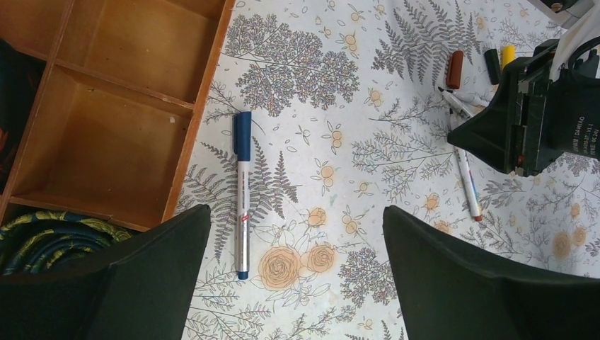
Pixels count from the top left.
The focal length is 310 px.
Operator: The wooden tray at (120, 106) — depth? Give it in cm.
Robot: 22.7 cm
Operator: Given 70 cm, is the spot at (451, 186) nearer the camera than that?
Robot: yes
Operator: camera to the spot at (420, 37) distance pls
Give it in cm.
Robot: 32.8 cm
